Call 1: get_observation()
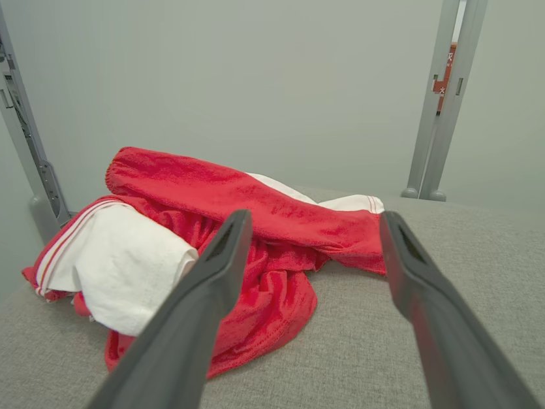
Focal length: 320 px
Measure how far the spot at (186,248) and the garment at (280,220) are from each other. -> approx. 9.7 cm
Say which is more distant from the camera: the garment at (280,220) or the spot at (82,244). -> the garment at (280,220)
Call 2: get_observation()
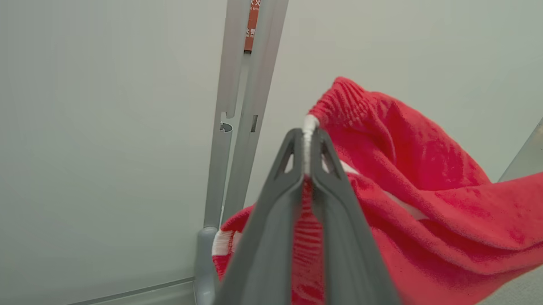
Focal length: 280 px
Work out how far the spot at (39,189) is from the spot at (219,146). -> approx. 26.7 cm
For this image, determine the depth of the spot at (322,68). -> approx. 44.9 cm
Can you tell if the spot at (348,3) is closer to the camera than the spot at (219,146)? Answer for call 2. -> yes
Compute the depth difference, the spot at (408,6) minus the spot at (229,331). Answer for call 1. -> approx. 37.7 cm
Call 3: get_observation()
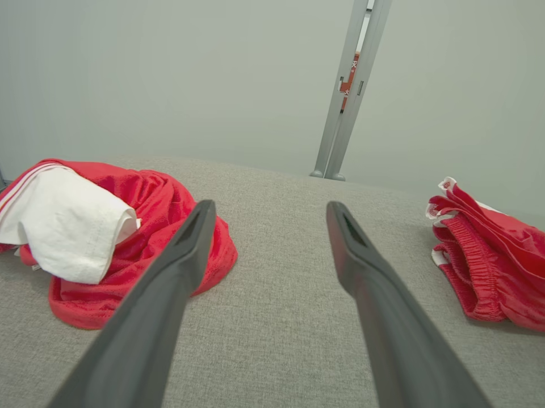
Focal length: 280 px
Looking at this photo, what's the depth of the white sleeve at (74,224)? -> approx. 19.5 cm
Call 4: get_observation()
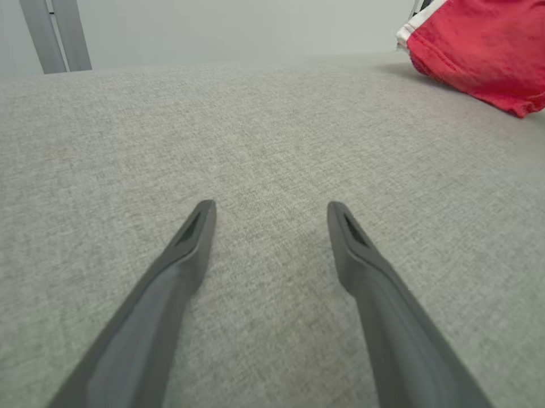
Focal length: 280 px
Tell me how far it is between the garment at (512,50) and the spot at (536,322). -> approx. 26.6 cm
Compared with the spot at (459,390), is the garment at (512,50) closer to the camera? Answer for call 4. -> no
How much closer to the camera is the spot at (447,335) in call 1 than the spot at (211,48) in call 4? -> 51.9 cm
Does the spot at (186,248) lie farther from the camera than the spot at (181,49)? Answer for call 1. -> no
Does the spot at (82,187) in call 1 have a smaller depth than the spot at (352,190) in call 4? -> no
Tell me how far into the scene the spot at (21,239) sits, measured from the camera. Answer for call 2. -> approx. 48.3 cm
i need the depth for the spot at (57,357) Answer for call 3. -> approx. 18.4 cm
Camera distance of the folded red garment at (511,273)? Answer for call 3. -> approx. 25.0 cm
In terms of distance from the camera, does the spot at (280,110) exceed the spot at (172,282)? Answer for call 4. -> yes
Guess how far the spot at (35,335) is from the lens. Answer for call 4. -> approx. 7.1 cm
